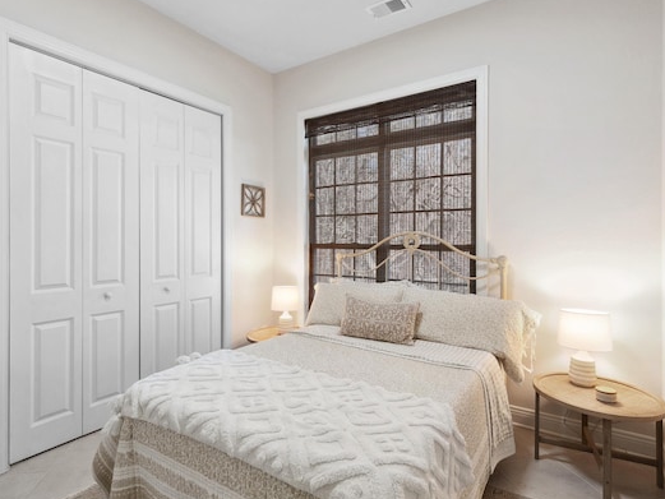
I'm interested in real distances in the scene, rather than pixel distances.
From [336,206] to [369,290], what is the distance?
1017 mm

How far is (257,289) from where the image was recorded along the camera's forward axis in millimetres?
3661

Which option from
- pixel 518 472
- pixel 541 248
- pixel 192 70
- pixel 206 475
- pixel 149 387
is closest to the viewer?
pixel 206 475

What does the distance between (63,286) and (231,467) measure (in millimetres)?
1755

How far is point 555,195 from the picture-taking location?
251 centimetres

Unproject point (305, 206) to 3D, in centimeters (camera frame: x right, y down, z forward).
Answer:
(-26, -42, 361)

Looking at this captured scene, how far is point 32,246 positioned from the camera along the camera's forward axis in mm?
2140

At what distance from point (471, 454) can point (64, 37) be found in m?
3.17

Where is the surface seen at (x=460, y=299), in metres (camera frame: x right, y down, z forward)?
(0.83, 0.32, 2.48)

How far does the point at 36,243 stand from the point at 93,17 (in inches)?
59.7

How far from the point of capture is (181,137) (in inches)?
117

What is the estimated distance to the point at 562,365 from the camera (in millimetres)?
2497

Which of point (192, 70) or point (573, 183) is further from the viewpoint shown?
point (192, 70)

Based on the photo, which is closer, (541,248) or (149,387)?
(149,387)

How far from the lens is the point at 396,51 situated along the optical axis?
10.2ft

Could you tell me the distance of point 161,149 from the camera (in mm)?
2825

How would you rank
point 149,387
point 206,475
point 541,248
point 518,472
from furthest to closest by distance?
point 541,248
point 518,472
point 149,387
point 206,475

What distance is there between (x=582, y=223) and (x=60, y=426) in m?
3.50

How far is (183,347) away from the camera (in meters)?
3.02

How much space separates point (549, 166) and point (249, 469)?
8.20ft

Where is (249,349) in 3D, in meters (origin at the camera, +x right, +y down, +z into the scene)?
(-0.50, 0.60, 2.23)

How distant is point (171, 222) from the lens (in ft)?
9.54

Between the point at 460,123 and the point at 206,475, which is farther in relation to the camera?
the point at 460,123
